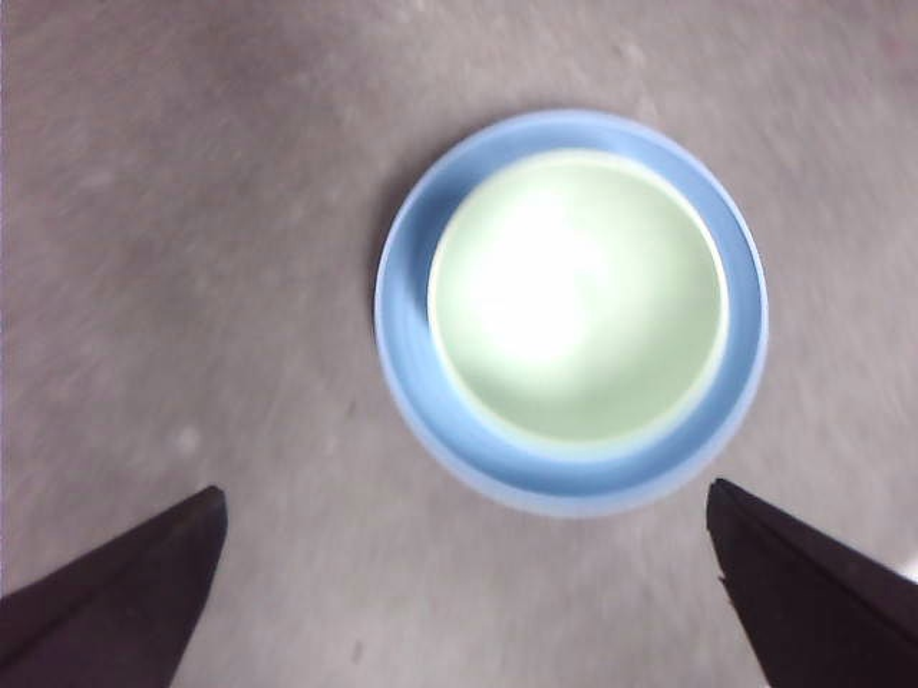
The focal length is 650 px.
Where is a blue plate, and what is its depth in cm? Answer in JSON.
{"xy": [521, 476], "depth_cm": 33.1}
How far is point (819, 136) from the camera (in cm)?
37.6
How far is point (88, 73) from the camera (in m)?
0.327
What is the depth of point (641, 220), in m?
0.331
